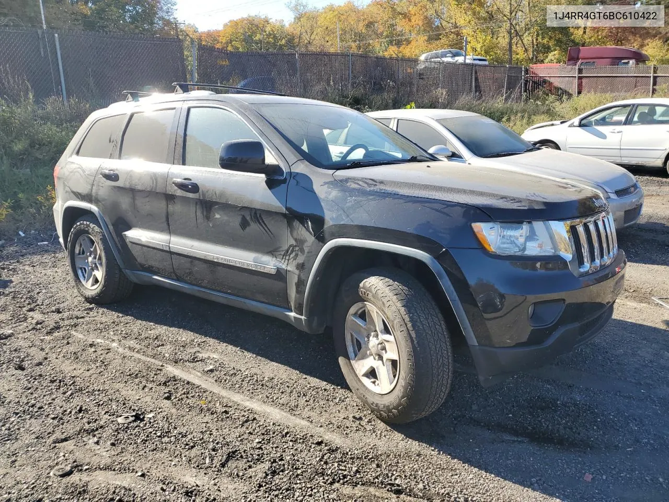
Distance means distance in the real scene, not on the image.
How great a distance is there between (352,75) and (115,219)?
1520 centimetres

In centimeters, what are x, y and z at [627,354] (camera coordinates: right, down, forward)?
(207, 73, 382)

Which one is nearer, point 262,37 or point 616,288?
point 616,288

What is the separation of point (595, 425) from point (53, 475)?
282 centimetres

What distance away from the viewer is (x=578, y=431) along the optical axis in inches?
116

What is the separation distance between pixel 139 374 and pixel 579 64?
26.8 m

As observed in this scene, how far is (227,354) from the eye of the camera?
3.91 metres

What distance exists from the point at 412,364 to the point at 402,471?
1.69 ft

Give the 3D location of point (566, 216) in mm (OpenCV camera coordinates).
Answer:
(1221, -183, 2852)

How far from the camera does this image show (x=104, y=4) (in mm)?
36719

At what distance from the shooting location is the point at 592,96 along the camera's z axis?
2081 centimetres

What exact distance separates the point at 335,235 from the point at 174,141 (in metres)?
1.77

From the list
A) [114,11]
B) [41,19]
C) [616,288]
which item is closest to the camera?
[616,288]

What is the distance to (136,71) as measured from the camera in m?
14.0

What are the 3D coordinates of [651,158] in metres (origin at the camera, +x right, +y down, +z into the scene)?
(6.21, -1.82, 10.60)

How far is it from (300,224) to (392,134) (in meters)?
1.61

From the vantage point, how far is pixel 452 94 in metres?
20.9

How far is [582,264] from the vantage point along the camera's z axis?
9.47ft

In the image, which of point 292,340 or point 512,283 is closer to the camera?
point 512,283

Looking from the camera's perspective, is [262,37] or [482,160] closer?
[482,160]

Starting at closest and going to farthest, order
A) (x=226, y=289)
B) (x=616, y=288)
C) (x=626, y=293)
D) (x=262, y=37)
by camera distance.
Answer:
1. (x=616, y=288)
2. (x=226, y=289)
3. (x=626, y=293)
4. (x=262, y=37)

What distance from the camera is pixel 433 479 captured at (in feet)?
8.48

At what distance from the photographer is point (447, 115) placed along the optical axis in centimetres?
715
